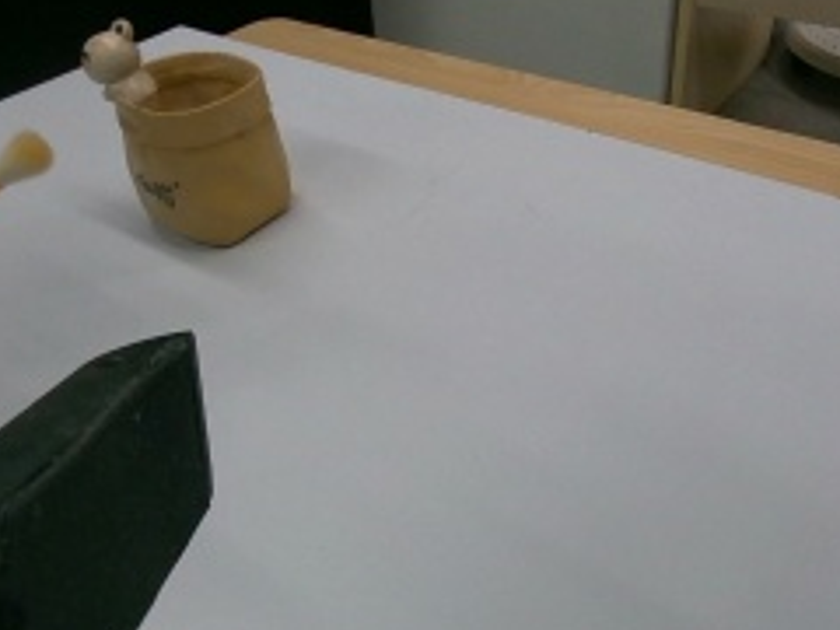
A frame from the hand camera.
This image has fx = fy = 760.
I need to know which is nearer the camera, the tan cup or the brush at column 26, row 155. brush
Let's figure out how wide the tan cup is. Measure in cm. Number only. 7.5
